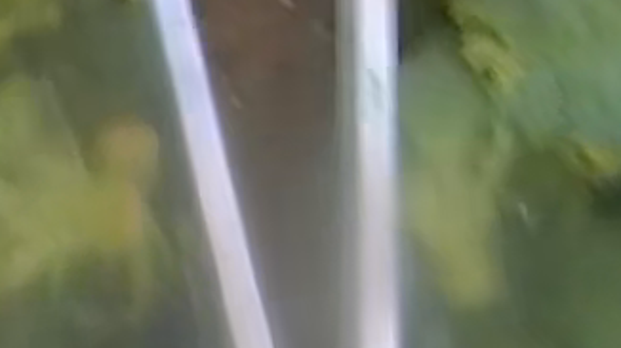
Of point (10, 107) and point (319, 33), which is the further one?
point (319, 33)

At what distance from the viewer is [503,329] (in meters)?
0.587

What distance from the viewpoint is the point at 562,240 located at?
1.980ft

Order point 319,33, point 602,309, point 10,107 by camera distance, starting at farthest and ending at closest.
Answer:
point 319,33, point 10,107, point 602,309

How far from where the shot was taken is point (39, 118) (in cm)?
64.7

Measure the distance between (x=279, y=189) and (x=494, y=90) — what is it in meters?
0.319

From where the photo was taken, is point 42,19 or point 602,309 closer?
point 602,309

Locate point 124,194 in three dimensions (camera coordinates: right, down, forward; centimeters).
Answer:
(-10.9, 1.2, 65.2)

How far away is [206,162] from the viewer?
21.48 inches

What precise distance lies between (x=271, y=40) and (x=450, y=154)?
289 millimetres

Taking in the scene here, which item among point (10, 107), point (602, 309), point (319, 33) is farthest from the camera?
point (319, 33)

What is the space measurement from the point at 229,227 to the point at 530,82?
0.542 feet

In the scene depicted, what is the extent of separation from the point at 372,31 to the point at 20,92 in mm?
215

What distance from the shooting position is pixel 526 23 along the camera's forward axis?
537 mm

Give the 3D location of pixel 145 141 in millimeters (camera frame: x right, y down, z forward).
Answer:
(-99, -19, 665)

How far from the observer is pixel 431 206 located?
61.5 centimetres

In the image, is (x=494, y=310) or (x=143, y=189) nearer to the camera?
(x=494, y=310)

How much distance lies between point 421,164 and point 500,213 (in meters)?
0.051

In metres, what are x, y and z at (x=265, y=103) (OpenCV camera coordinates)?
(-0.035, -0.055, 0.858)

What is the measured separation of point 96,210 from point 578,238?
0.897 ft

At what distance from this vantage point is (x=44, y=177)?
0.640 m

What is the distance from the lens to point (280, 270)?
832mm

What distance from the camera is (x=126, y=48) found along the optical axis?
74.5cm
